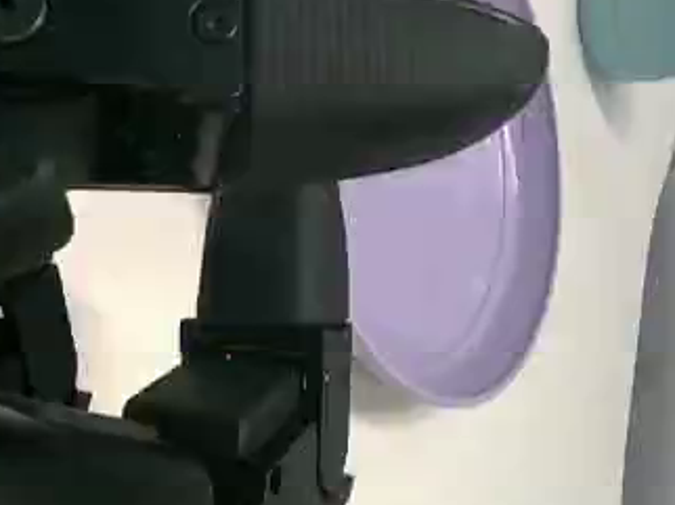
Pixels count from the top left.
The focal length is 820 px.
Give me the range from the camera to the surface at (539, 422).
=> 42.9cm.
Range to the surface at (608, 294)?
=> 53.1cm.
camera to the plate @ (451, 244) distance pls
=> 35.4cm.
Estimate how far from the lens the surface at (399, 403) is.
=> 32.3cm.
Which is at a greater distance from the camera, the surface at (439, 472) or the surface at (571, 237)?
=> The surface at (571, 237).
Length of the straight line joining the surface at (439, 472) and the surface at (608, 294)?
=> 23.4cm.
